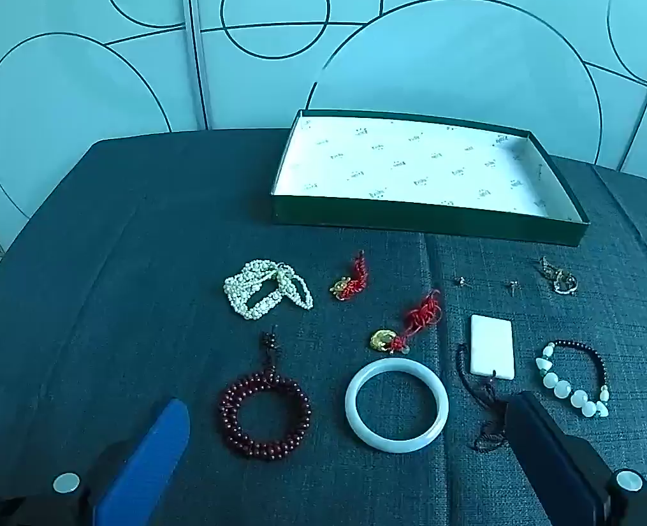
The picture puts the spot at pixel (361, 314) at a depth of 30.2 cm.
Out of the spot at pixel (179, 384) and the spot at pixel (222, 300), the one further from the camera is the spot at pixel (222, 300).
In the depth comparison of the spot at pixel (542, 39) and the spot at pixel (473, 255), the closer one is the spot at pixel (473, 255).
